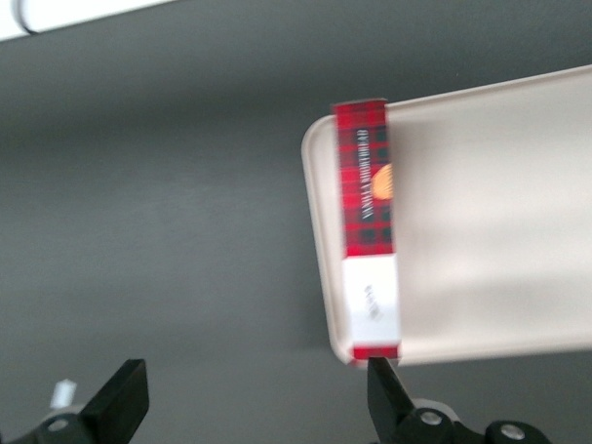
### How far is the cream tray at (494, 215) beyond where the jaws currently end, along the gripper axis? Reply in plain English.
The remaining forward travel before the fingers are even with the cream tray is 21.5 cm.

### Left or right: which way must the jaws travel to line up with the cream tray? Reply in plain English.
With respect to the fingers, the cream tray is located on the right.

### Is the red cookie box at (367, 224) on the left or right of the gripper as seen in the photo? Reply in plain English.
Compared with the jaws, the red cookie box is off to the right.

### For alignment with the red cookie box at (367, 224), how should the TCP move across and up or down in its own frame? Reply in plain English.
The in-plane displacement from the gripper axis to the red cookie box at (367, 224) amounts to 7.8 cm to the right and 4.2 cm up.

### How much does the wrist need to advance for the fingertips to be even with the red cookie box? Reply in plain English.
Ignoring sideways offset, the red cookie box is ahead of the fingertips along the tool axis by 13.5 cm.

